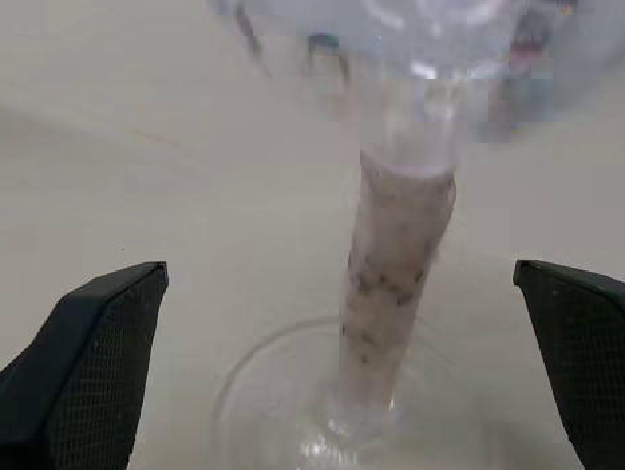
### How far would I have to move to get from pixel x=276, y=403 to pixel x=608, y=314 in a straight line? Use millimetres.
81 mm

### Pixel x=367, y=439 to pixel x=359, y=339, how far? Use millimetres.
34 mm

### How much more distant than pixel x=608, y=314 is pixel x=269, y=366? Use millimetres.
62 mm

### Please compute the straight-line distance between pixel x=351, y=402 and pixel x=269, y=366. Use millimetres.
23 mm

